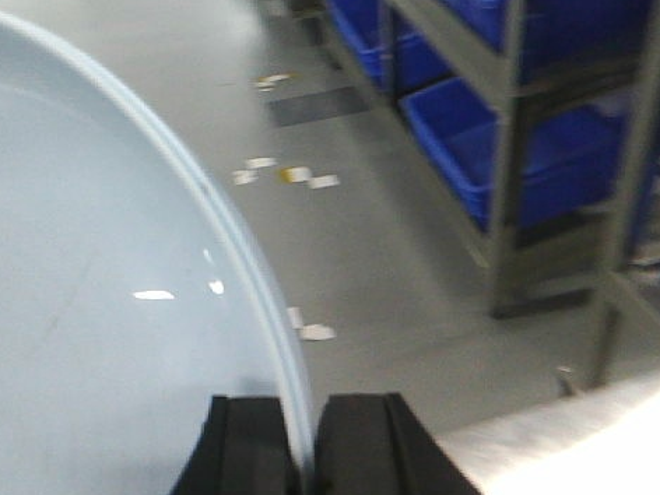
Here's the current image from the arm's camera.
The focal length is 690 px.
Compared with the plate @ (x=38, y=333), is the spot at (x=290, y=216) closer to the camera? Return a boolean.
False
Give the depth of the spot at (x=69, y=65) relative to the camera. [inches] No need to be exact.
5 in
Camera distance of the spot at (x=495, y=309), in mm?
1535 mm
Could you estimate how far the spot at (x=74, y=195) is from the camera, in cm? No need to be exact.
15 cm
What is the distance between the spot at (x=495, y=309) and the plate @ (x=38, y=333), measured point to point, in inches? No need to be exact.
57 in
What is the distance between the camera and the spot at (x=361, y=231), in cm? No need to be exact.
183 cm
